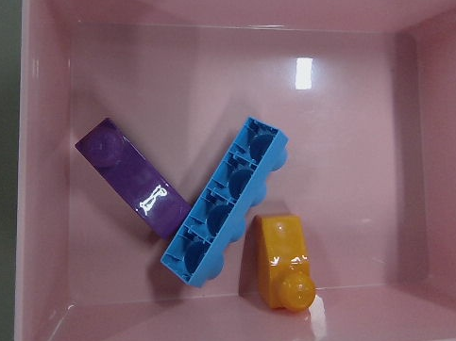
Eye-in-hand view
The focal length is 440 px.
Prompt: After a horizontal flip (left swapped with right), which half of the image would the purple block located at (x=106, y=148) be in, right or left?
Response: right

Prompt: Would turning the camera to the right make the purple block located at (x=106, y=148) drift toward the edge of the frame?
Response: yes

